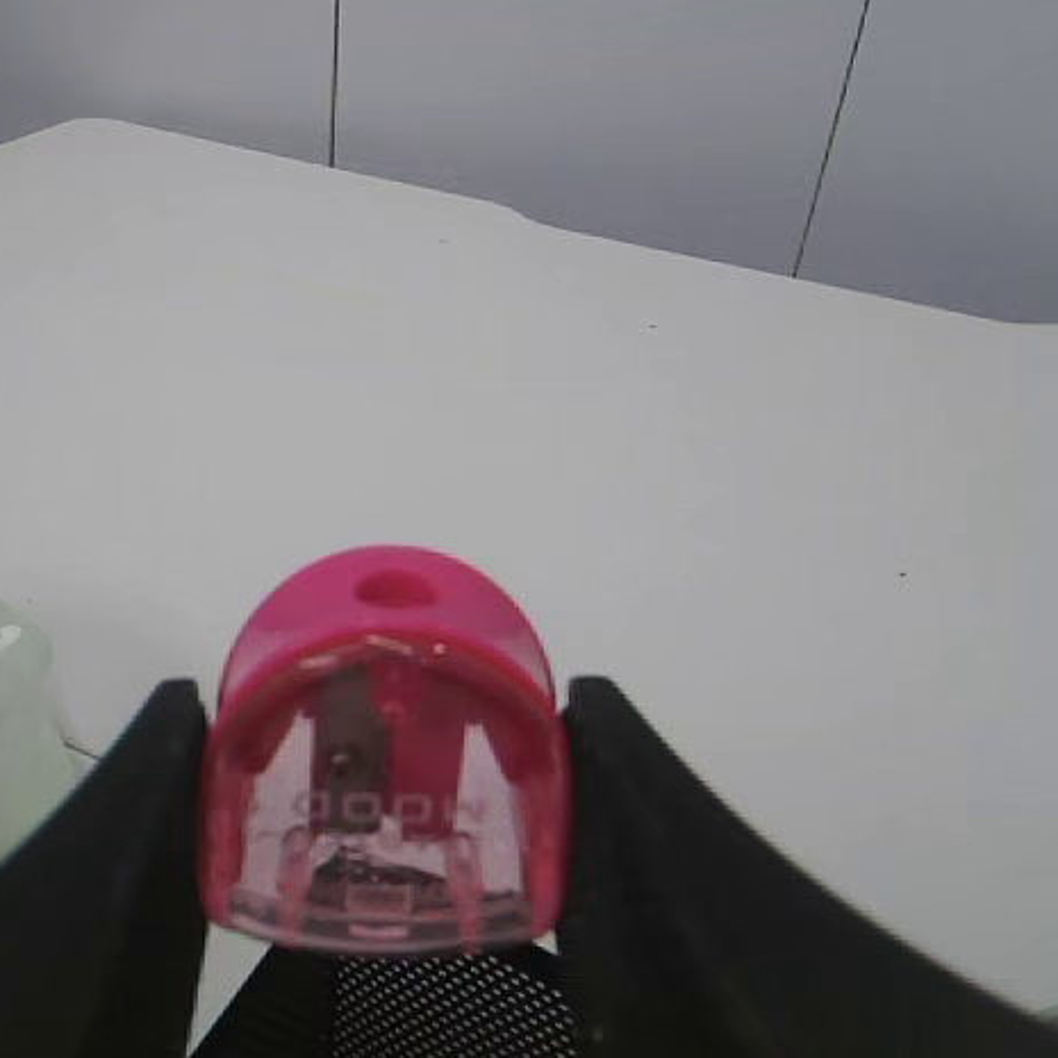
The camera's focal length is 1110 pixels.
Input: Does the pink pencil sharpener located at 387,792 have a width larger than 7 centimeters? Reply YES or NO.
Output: NO
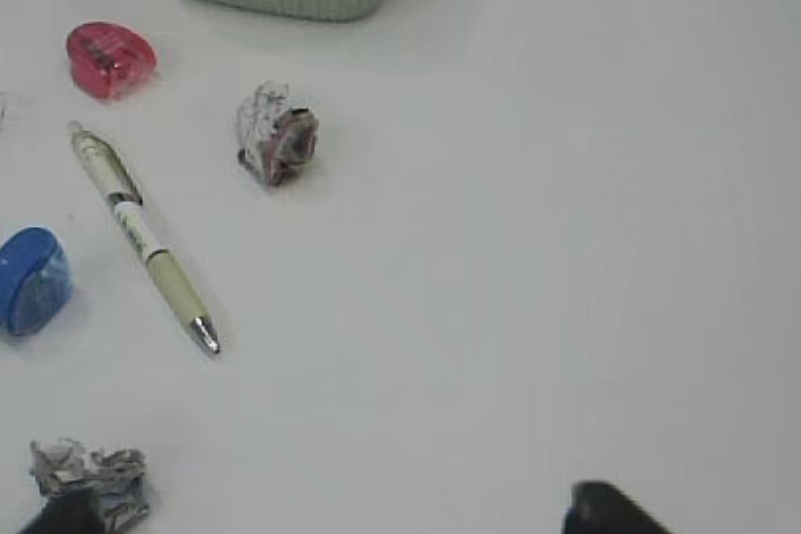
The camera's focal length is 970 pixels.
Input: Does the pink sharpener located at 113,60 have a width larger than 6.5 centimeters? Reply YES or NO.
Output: NO
